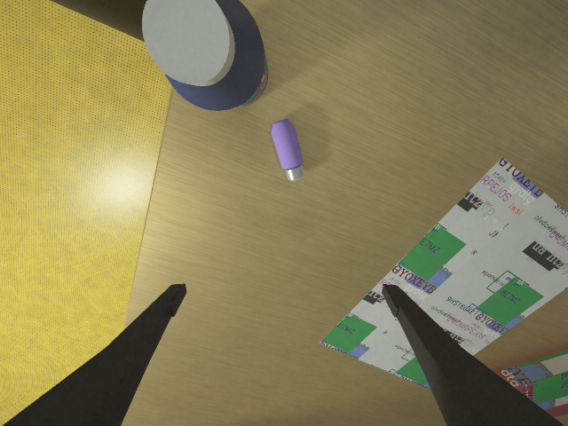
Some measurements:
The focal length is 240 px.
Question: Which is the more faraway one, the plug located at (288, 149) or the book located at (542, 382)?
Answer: the book

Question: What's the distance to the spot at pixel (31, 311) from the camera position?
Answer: about 125.9 centimetres

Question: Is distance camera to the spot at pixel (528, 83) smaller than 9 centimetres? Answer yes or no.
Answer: no

